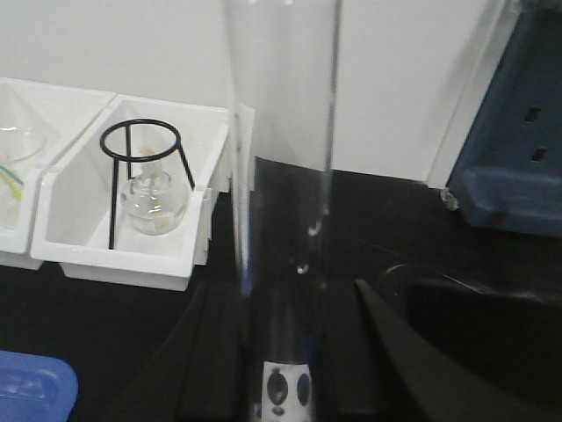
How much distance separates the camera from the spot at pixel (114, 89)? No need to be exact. 63 centimetres, roughly.
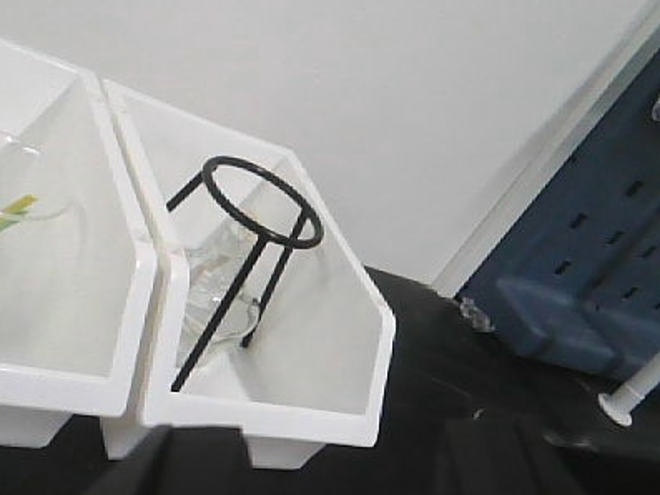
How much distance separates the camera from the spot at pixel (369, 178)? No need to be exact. 74 centimetres, roughly.
